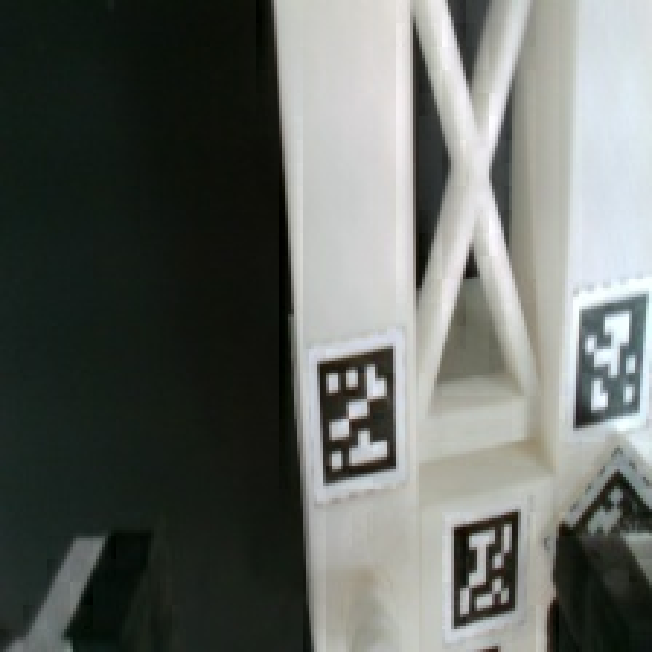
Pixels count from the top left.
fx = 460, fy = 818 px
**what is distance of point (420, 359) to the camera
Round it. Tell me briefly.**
The camera is 13 centimeters from point (420, 359).

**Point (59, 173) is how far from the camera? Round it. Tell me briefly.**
19 centimeters.

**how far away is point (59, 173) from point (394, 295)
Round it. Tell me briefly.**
Just about 15 centimeters.

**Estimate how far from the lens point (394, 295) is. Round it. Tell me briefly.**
I'd say 12 centimeters.

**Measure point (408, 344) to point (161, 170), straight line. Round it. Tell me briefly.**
roughly 12 centimeters

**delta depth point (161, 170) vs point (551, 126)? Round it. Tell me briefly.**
The gap is 6 centimeters.

